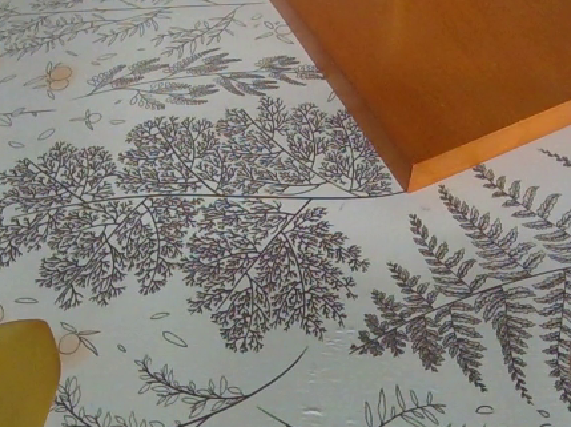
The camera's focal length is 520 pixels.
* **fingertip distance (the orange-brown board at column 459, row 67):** 15 cm
